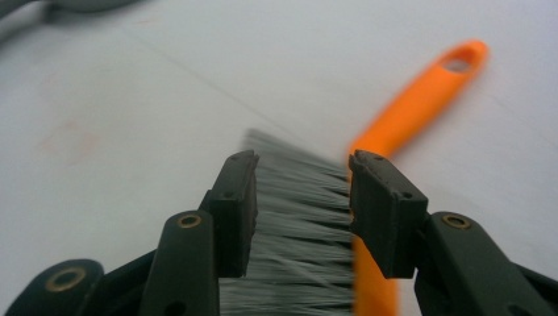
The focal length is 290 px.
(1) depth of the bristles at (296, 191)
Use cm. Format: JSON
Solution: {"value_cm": 16.0}
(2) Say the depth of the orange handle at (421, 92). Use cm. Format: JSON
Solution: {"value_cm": 17.1}
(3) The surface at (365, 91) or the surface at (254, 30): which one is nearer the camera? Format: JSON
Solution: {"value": "surface at (365, 91)"}
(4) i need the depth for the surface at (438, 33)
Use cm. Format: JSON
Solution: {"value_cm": 20.6}
